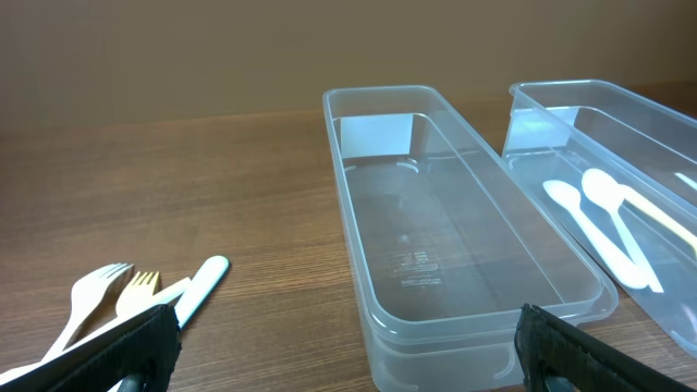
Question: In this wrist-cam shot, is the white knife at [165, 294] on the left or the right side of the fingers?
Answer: left

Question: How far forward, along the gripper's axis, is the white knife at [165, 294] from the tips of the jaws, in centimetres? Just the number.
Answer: 15.4

